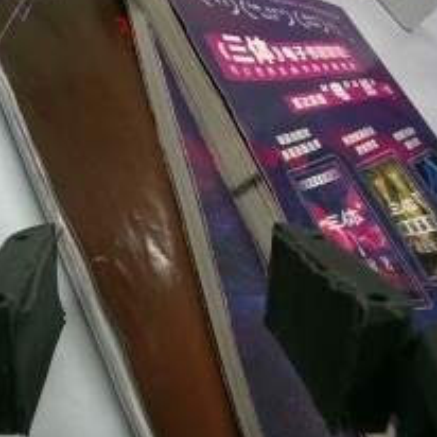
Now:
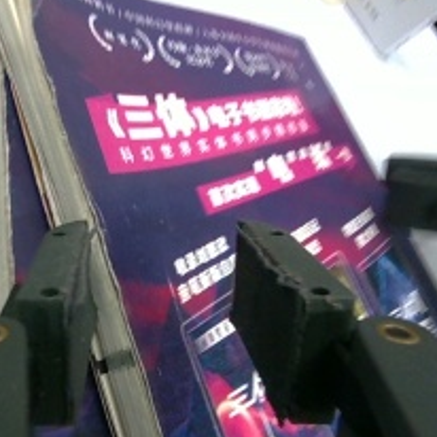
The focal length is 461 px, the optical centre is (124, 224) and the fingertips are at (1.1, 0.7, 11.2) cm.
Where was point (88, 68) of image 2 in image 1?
[199, 16]
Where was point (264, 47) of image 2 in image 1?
[314, 11]
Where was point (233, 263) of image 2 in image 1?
[315, 145]
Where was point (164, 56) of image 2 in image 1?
[246, 12]
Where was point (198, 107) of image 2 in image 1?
[274, 46]
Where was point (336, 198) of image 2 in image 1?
[384, 115]
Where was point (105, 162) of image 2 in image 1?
[222, 72]
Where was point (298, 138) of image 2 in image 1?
[349, 74]
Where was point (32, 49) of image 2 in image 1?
[166, 1]
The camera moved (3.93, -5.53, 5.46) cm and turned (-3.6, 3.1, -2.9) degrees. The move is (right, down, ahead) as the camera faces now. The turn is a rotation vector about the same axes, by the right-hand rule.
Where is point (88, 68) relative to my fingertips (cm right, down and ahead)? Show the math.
Same point in image 1: (199, 16)
Lens distortion: small
Corrected for the turn = (199, 16) rotated by (3.6, -3.1, 2.9) degrees = (187, -14)
Shift in x = 187 − 88 = 99 px
Pixels from centre = 187 − 124 = 63 px
Depth = (focal length × move right − pixels from centre × move ahead) ÷ shift = (461 × 3.93 − 63 × 5.46) ÷ 99 = (1811.73 − 343.98) ÷ 99 = 1467.75 ÷ 99 = 14.8 cm
Right of the camera = (x − centre x) × depth ÷ focal length = (88 − 124) × 14.8 ÷ 461 = -1.2 cm
Down from the camera = (y − centre y) × depth ÷ focal length = (68 − 224) × 14.8 ÷ 461 = -5.0 cm
From the fingertips = (right, down, depth) − fingertips = (-1.2, -5.0, 14.8) − (1.1, 0.7, 11.2) = (-2.3, -5.7, 3.6) cm
Between the fingers? no
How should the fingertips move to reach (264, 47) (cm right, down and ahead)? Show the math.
Same point in image 1: (314, 11)
Lens distortion: small
Corrected for the turn = (314, 11) rotated by (3.6, -3.1, 2.9) degrees = (302, -11)
Shift in y = -11 − 47 = -58 px
Pixels from centre = -11 − 224 = -235 px
Depth = (focal length × move down − pixels from centre × move ahead) ÷ shift = (461 × (-5.53) − (-235) × 5.46) ÷ (-58) = (-2549.33 − (-1283.1)) ÷ (-58) = -1266.23 ÷ (-58) = 21.8 cm
Right of the camera = (x − centre x) × depth ÷ focal length = (264 − 124) × 21.8 ÷ 461 = 6.6 cm
Down from the camera = (y − centre y) × depth ÷ focal length = (47 − 224) × 21.8 ÷ 461 = -8.4 cm
From the fingertips = (right, down, depth) − fingertips = (6.6, -8.4, 21.8) − (1.1, 0.7, 11.2) = (5.5, -9.1, 10.6) cm
Between the fingers? no
